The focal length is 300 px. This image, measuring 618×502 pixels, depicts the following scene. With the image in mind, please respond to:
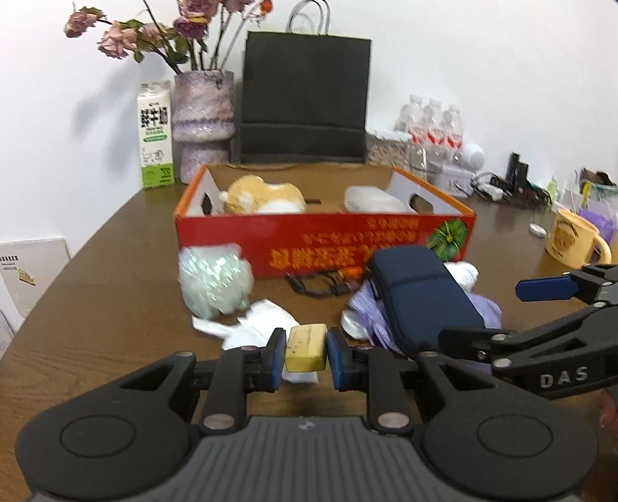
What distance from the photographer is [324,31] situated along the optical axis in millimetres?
570

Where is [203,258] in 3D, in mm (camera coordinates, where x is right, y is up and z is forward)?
(-82, -5, 222)

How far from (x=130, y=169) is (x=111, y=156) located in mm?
70

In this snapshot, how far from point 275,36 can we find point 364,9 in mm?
270

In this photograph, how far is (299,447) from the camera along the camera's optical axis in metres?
0.050

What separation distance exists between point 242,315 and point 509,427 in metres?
0.229

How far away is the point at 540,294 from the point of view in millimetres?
183

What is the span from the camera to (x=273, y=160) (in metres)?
0.597

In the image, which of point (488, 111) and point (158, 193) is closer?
point (158, 193)

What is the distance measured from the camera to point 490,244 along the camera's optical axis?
0.425 meters

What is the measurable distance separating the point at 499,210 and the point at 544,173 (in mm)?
508

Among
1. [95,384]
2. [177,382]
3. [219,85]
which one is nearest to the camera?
[177,382]

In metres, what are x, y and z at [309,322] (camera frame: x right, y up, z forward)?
(0.001, -0.061, 0.249)

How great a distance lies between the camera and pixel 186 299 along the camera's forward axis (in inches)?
8.82

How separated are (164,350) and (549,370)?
0.804ft

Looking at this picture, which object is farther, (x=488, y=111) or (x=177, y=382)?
(x=488, y=111)

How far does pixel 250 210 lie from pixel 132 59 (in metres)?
0.574

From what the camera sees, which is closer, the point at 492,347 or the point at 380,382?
the point at 380,382

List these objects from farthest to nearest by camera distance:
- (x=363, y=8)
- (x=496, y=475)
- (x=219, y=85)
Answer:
(x=363, y=8) > (x=219, y=85) > (x=496, y=475)

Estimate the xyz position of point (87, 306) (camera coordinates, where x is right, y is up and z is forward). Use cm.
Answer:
(-22.5, -5.4, 23.8)

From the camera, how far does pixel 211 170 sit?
0.453 m

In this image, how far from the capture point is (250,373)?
0.288 ft

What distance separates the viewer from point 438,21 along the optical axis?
22.32 inches
